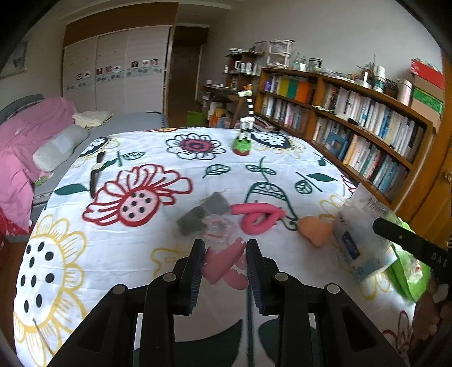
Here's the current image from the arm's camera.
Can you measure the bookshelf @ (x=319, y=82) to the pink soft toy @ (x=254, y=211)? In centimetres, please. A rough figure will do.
118cm
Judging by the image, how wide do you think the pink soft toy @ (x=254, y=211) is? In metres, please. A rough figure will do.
0.05m
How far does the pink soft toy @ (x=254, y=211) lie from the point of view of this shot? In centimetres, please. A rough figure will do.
25cm
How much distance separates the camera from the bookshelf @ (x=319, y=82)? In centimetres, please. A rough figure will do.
87cm
